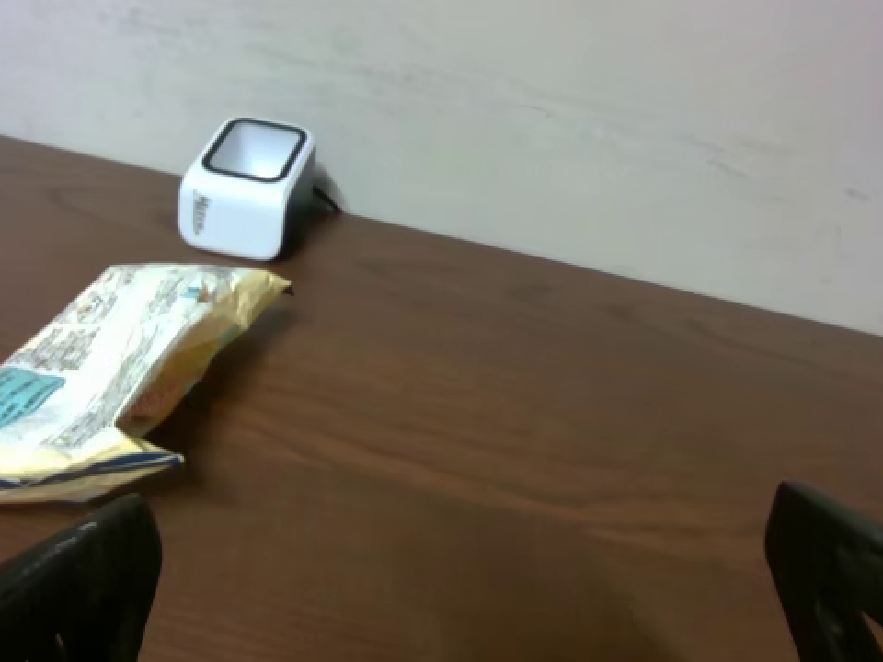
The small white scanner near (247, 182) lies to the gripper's left.
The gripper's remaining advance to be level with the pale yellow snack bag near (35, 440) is 0.133m.
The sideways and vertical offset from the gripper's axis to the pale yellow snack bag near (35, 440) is 0.175m left and 0.074m down.
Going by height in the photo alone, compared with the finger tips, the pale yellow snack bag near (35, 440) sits higher.
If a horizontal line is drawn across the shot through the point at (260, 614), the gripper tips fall above it.
